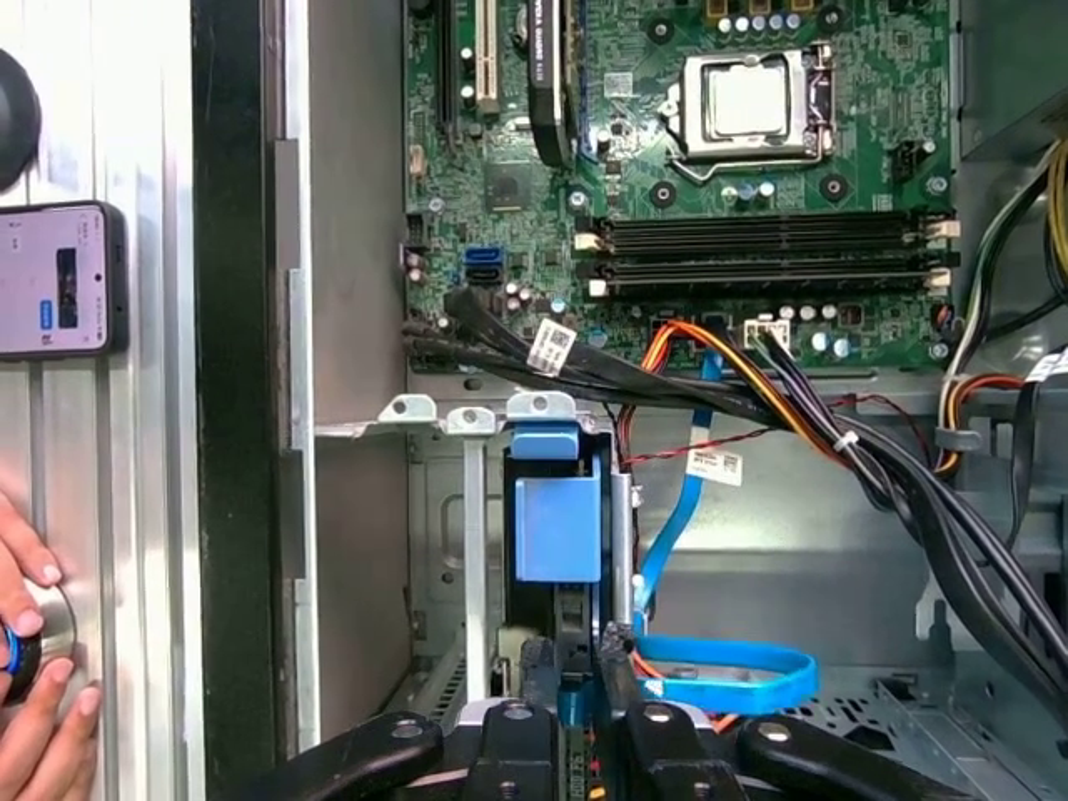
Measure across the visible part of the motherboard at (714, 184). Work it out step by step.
Physical size ≈ 24.2 cm
Endpoints: (408, 184), (952, 184)
Size in the image = 952 - 408 = 544 px
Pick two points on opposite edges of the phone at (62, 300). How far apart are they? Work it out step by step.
Physical size ≈ 7.8 cm
Endpoints: (61, 205), (64, 356)
Size in the image = √((64 - 61)² + (356 - 205)²) = 151 px
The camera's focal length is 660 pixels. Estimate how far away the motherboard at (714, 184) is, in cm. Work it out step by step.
Depth = focal length × physical size / size in the image = 660 × 24.2 / 544 = 29.4 cm
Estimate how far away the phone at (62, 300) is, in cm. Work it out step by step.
Depth = focal length × physical size / size in the image = 660 × 7.8 / 151 = 34.1 cm
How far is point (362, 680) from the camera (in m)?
0.25
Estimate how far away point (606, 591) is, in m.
0.17
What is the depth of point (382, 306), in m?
0.28
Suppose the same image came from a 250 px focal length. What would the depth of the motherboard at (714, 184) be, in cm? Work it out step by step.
Depth = focal length × physical size / size in the image = 250 × 24.2 / 544 = 11.1 cm
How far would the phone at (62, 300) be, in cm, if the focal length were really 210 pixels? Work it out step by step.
Depth = focal length × physical size / size in the image = 210 × 7.8 / 151 = 10.8 cm
